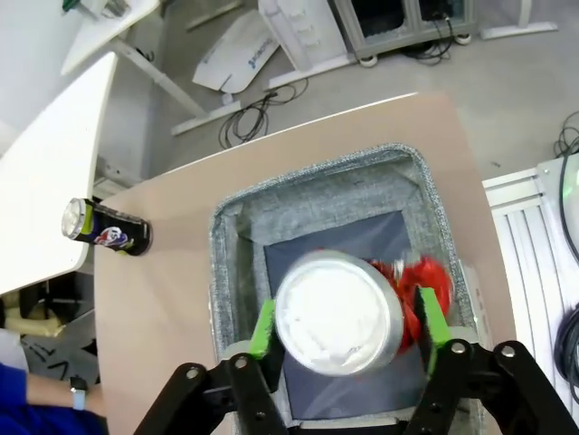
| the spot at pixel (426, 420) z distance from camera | 2.7in |
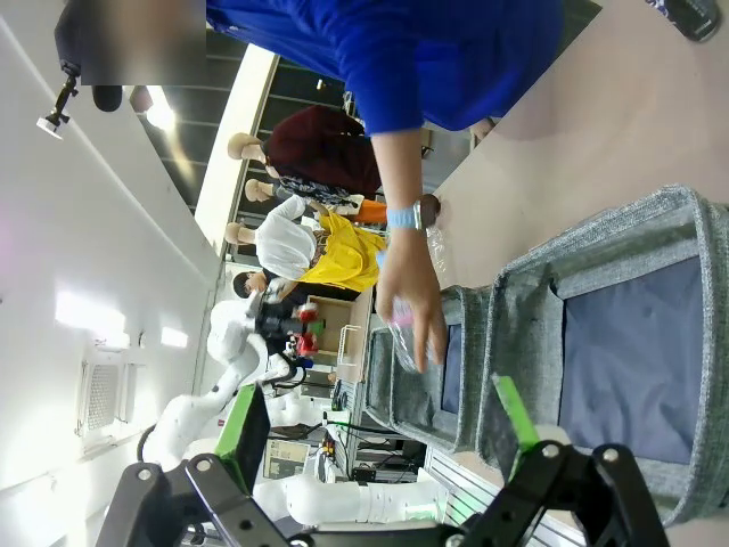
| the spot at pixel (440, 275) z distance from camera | 35.0in |
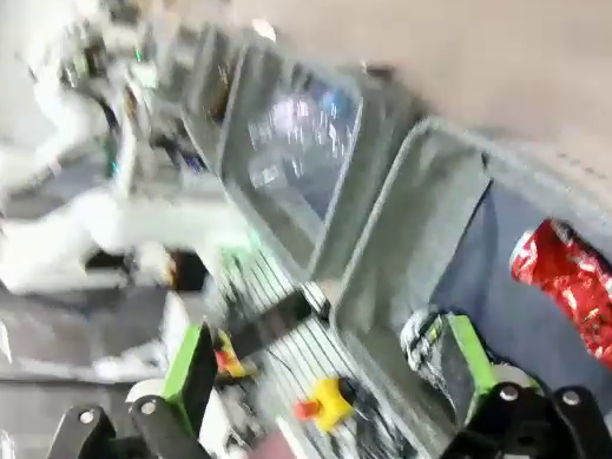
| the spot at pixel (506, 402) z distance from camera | 4.0in |
